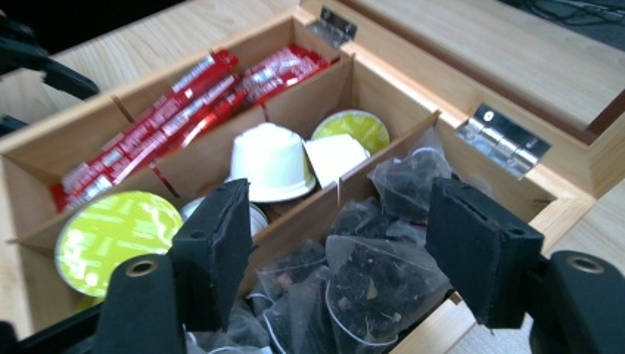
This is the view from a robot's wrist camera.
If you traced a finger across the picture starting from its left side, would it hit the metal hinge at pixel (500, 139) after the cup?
yes

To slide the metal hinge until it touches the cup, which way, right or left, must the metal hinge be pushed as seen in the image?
left

